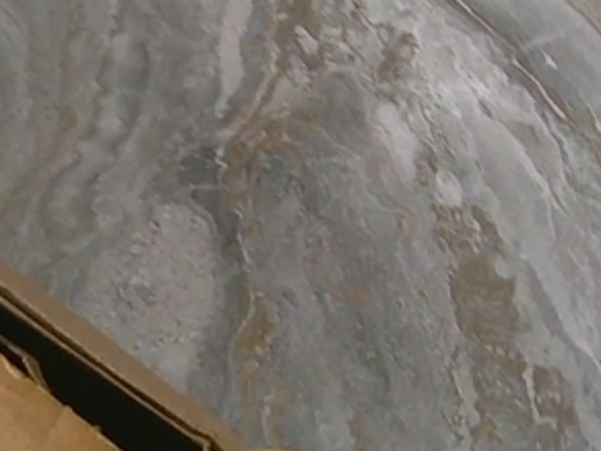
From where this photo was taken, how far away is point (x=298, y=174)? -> 0.341 meters
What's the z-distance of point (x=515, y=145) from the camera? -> 0.362 meters
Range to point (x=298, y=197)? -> 0.337 meters
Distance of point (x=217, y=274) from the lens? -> 0.319 meters
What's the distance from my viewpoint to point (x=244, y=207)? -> 0.332 meters
